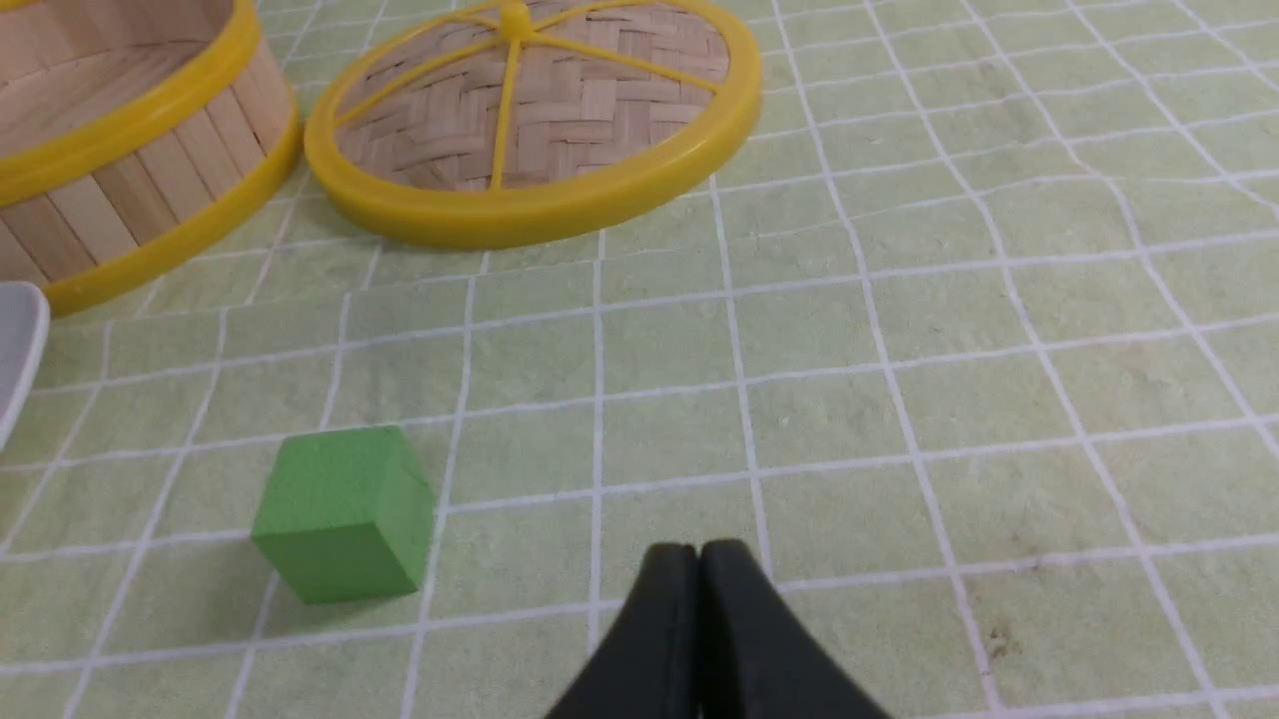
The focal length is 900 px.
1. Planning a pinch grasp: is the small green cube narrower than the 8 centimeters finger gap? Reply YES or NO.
YES.
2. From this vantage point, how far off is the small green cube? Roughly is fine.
24 centimeters.
